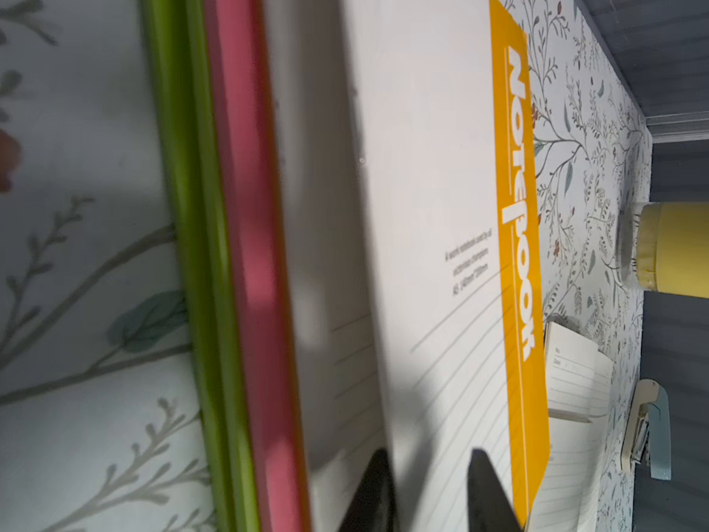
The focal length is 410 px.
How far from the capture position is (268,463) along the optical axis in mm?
103

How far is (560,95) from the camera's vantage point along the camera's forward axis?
0.287 meters

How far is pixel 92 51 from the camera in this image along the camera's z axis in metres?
0.092

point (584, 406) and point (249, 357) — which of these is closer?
point (249, 357)

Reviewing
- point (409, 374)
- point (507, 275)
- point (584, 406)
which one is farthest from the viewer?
point (584, 406)

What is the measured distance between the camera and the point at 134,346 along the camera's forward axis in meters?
0.104

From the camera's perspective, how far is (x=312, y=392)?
10.0 cm

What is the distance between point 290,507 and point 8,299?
0.071 metres

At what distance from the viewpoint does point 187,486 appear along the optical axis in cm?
11.5

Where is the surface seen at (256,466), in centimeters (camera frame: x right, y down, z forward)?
(-2.2, 4.4, 10.6)

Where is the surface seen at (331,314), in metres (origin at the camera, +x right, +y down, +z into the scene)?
(-0.004, 0.011, 0.101)

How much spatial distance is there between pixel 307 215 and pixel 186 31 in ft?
0.154

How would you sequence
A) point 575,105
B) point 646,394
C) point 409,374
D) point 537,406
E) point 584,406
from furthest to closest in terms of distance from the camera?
point 646,394
point 584,406
point 575,105
point 537,406
point 409,374

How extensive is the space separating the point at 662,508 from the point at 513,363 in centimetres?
84.9

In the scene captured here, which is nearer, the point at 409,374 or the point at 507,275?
the point at 409,374

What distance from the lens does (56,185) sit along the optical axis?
9.1cm

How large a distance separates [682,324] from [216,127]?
0.866 m

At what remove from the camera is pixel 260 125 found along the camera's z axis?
0.299 feet

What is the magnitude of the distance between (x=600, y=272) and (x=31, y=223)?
46.7cm

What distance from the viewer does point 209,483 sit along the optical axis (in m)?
0.119

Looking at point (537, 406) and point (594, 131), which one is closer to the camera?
point (537, 406)

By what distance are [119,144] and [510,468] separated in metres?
0.151

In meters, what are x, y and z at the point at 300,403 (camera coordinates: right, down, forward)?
(-0.011, 0.029, 0.099)
